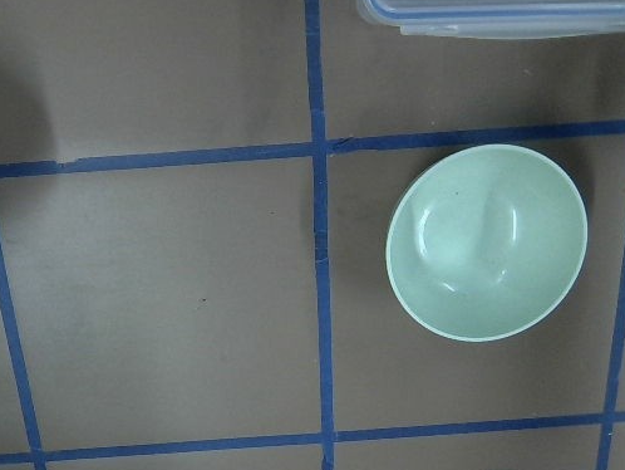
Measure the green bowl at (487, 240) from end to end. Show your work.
Physical size ≈ 13.3 cm
Edges: (397, 294), (577, 191)
Apparent size = sqrt((577 - 397)^2 + (294 - 191)^2) = 207 px
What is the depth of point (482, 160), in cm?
40.1
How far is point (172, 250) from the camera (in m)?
0.443
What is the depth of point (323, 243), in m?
0.444
